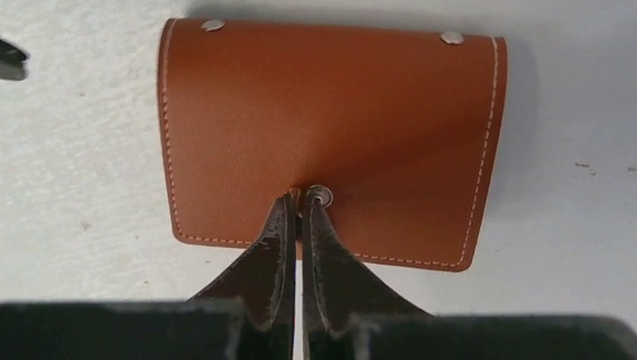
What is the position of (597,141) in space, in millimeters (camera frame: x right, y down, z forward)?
(95, -13, 166)

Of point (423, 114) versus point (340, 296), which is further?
point (423, 114)

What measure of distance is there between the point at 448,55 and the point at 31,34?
14.4cm

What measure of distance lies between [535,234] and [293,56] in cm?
11.5

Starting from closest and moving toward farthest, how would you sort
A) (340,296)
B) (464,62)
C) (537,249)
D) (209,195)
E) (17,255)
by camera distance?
(340,296) < (464,62) < (209,195) < (537,249) < (17,255)

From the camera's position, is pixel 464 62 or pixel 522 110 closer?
pixel 464 62

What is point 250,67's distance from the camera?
0.466 feet

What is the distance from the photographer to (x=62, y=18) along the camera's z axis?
163 mm

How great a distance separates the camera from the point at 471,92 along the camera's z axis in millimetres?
139

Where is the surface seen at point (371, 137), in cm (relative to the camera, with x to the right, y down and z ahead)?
(1.6, -1.3, 14.5)

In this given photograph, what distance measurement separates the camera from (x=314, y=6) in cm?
15.3

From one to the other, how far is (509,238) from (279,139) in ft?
0.328

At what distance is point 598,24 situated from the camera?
5.83 inches

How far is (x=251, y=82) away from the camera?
0.142 metres

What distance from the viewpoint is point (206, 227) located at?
0.542 feet

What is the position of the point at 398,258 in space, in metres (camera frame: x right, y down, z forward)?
(0.027, 0.026, 0.164)

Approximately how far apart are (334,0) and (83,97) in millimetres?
100

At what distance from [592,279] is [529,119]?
7.5 centimetres

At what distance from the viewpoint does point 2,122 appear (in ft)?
0.609

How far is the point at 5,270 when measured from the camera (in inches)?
8.80

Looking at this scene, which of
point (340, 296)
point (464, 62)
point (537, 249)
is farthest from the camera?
point (537, 249)

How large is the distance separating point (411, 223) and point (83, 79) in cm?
12.8

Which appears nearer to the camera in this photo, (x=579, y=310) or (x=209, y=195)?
(x=209, y=195)
